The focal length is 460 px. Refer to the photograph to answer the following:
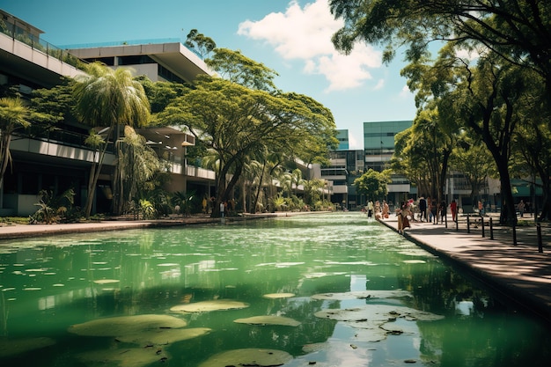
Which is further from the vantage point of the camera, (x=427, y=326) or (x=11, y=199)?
(x=11, y=199)

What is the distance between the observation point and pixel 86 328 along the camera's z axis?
5.16m

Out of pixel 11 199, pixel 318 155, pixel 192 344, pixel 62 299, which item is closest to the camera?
pixel 192 344

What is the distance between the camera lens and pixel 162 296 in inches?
276

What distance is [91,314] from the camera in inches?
231

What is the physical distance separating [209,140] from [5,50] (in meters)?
20.4

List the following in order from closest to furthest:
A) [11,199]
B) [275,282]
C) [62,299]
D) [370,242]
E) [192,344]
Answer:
[192,344] → [62,299] → [275,282] → [370,242] → [11,199]

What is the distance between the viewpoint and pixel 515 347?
14.9ft

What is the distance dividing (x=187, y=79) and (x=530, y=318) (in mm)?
51866

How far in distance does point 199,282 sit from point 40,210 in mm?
20313

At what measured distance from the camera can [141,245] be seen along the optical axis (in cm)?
1523

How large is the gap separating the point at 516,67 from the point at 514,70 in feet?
0.61

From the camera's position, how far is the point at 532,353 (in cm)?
432

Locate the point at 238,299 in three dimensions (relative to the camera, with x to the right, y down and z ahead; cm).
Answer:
(-53, 169, 674)

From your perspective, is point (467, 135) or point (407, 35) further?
point (467, 135)

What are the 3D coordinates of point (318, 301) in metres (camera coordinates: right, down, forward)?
(0.61, 1.69, 6.64)

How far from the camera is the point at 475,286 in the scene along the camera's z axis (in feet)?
26.3

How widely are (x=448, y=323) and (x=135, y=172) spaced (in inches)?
1092

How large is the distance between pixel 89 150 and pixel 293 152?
1838 centimetres

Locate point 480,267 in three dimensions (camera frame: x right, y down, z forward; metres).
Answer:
(3.82, 1.58, 8.64)

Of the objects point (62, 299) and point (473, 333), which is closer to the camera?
point (473, 333)

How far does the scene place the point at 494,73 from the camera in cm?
2247

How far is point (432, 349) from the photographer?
4406mm
